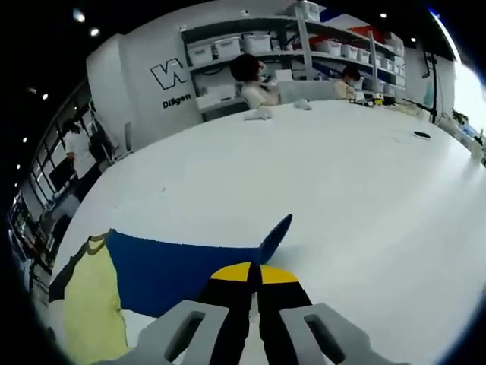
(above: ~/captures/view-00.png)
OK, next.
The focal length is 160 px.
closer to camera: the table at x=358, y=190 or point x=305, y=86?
the table at x=358, y=190
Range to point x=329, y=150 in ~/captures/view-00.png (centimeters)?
36.2 cm
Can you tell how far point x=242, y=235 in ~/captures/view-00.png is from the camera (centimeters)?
22.8 cm
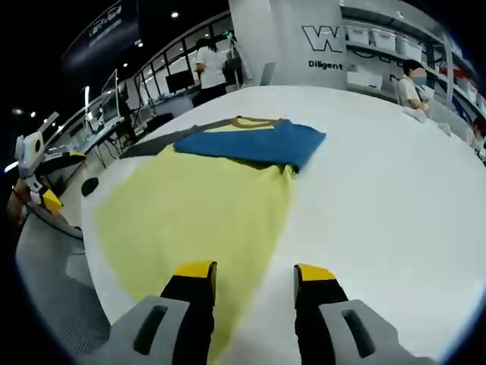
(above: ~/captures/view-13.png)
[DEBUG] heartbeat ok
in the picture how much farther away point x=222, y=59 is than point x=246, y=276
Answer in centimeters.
146.3 cm
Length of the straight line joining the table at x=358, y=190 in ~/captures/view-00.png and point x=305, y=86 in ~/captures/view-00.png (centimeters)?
93.7 cm
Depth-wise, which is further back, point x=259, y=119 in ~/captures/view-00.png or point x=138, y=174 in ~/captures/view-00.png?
point x=259, y=119 in ~/captures/view-00.png
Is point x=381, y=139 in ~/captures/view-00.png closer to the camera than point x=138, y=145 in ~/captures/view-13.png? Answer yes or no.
yes
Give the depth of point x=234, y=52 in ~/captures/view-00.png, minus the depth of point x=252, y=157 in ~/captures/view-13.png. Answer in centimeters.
105.9 cm
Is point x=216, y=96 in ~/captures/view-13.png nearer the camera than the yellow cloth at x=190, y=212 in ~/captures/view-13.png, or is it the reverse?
the yellow cloth at x=190, y=212 in ~/captures/view-13.png
